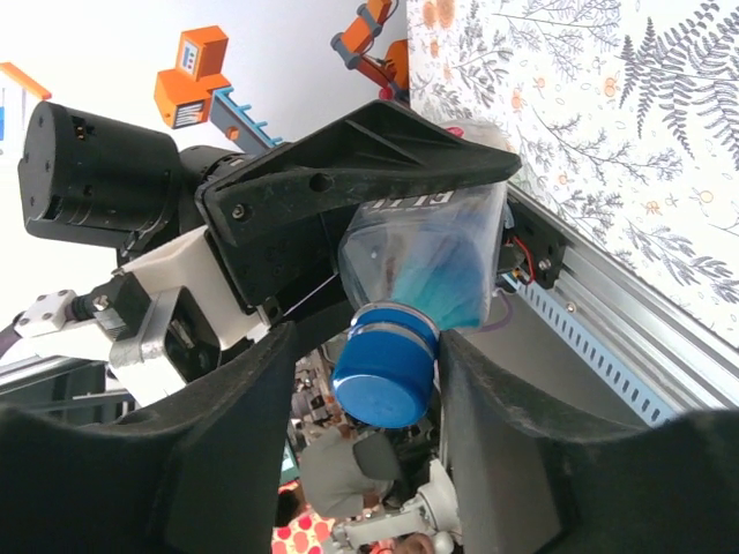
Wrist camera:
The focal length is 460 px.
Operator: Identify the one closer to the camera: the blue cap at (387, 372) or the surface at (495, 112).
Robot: Of the two, the blue cap at (387, 372) and the surface at (495, 112), the one nearest the camera is the blue cap at (387, 372).
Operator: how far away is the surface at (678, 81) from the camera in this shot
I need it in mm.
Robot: In camera coordinates, the surface at (678, 81) has a depth of 290 mm.
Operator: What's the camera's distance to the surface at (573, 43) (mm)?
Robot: The surface at (573, 43) sits 360 mm from the camera.
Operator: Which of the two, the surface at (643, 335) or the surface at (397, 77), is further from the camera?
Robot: Comparing the surface at (397, 77) and the surface at (643, 335), the more distant object is the surface at (397, 77).
